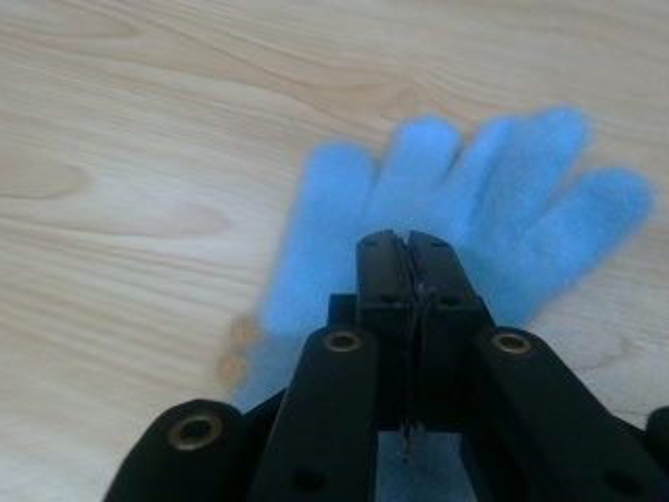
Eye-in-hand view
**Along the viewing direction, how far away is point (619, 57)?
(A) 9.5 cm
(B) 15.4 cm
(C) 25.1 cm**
B

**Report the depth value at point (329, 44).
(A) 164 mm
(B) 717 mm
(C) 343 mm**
A

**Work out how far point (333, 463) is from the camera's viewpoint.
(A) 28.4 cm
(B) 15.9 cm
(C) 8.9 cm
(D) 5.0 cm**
D

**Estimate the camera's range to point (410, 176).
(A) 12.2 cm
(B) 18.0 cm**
A

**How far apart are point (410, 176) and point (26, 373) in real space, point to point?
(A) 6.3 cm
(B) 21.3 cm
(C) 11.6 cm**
C

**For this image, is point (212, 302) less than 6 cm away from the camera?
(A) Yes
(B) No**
B

